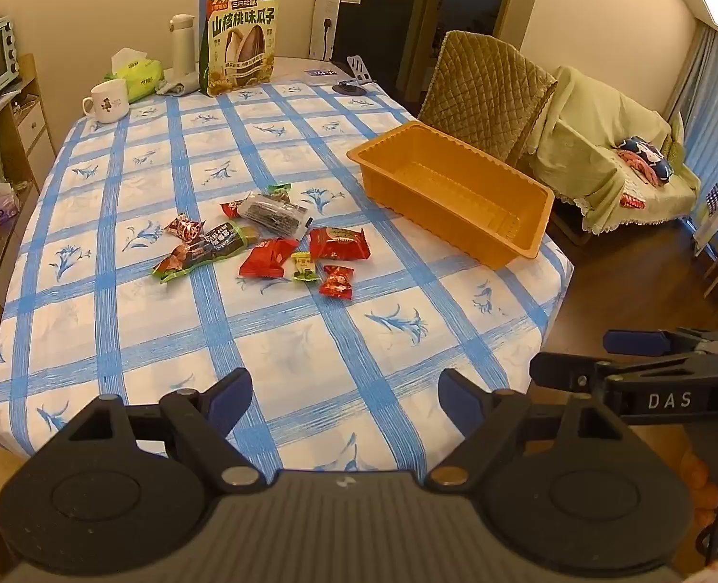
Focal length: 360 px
Estimate the distance between the camera and the spot at pixel <539, 216>. In cm, please. No need to be exact. -> ~45 cm
If you stretched a string from the spot at pixel <539, 216> straight to the spot at pixel <220, 140>, how long would it be (cm)? No need to be exact. -> ~53 cm
How far into the scene is the spot at pixel <590, 186>, counting from the camera (cm)? No need to be exact. -> ~164 cm
Which is the closer of the two, the spot at pixel <511, 133> or the spot at pixel <220, 140>? -> The spot at pixel <220, 140>
Say whether the spot at pixel <133, 40> sits closer to the lens than the spot at pixel <284, 333> does. (Y/N) -> N
what depth is the spot at pixel <411, 400> at
In cm, please. No need to be exact. -> ~31 cm
Please give distance of the spot at pixel <511, 133> from the spot at pixel <411, 400>. In cm, please. No need to be exact. -> ~93 cm
